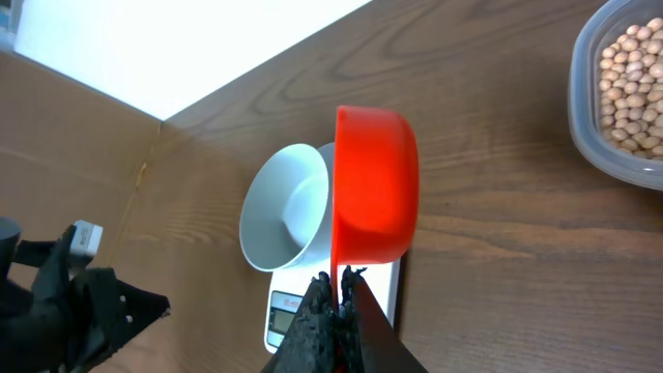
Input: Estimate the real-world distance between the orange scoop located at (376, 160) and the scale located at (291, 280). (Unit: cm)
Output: 28.2 centimetres
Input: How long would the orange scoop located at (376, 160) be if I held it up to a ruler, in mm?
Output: 46 millimetres
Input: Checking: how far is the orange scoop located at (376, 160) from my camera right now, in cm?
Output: 9.2 centimetres
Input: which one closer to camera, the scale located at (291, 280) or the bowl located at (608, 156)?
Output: the bowl
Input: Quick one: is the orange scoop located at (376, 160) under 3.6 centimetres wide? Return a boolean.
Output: true
